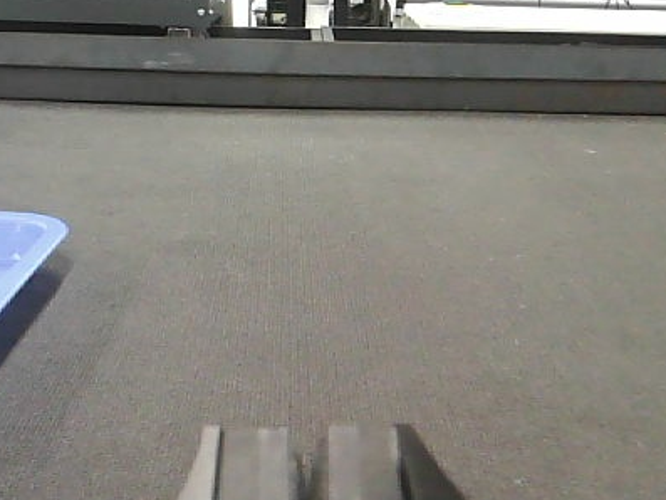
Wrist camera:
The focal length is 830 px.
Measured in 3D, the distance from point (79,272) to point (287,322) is 155 millimetres.
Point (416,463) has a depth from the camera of 105 millimetres.
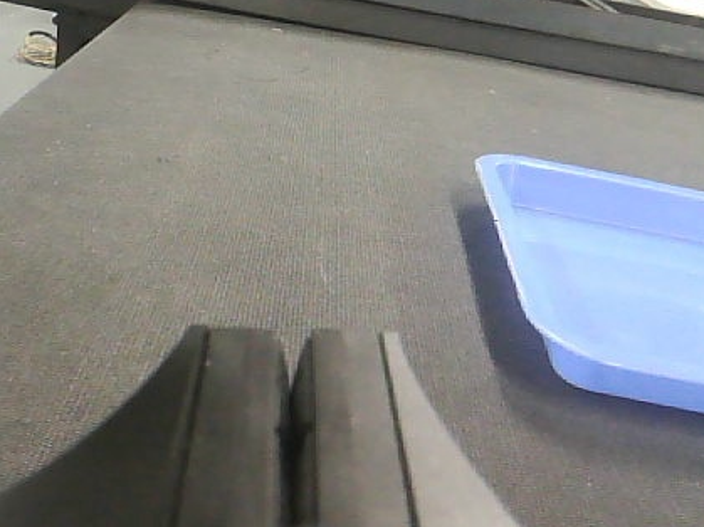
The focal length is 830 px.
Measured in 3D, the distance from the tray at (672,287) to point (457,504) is 470 millimetres.
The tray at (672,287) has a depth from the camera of 516 millimetres.
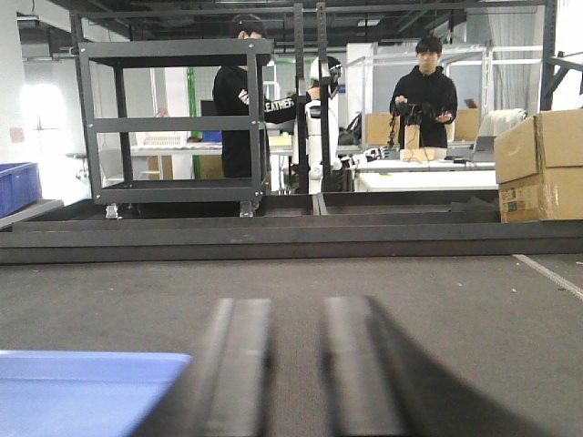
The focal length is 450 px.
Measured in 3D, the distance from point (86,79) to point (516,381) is 1632 millimetres.
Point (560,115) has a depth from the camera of 1028 millimetres.
